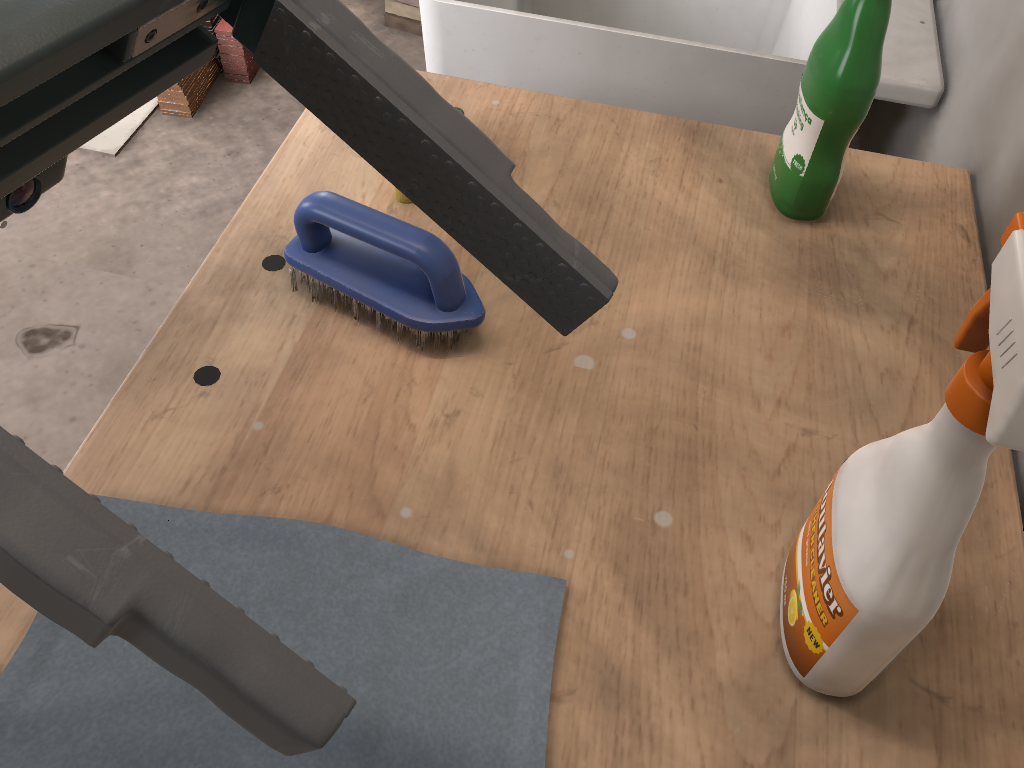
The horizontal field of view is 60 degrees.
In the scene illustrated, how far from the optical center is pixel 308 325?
666 millimetres

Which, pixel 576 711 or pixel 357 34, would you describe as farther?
pixel 576 711

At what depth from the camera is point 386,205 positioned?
0.757m

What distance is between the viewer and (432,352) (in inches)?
25.83

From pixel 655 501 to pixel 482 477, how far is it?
0.115m

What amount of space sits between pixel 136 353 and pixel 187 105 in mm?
788

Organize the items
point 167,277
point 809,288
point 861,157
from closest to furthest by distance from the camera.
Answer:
point 809,288, point 861,157, point 167,277

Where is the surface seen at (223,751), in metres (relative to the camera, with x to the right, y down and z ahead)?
(-0.152, 0.194, 0.470)

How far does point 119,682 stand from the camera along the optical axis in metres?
0.489

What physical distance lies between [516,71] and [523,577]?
0.717 meters

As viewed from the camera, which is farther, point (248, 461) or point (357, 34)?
point (248, 461)

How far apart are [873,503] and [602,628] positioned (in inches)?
6.99

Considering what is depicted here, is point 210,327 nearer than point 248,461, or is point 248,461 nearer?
point 248,461

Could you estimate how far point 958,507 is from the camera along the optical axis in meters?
0.401

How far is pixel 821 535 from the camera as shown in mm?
478

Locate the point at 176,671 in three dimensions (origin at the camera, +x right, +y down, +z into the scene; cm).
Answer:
(-6.5, 5.6, 17.3)

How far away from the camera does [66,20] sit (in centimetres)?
18.6

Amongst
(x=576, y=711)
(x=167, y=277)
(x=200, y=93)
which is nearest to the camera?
(x=576, y=711)

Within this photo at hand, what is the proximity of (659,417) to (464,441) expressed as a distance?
0.139 metres

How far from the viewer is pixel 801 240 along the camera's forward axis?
75.6 cm

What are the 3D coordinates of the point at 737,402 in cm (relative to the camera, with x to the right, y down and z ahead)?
(16.2, 1.3, 64.2)

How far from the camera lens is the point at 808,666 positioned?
0.493 m

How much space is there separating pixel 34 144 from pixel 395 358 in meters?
0.442
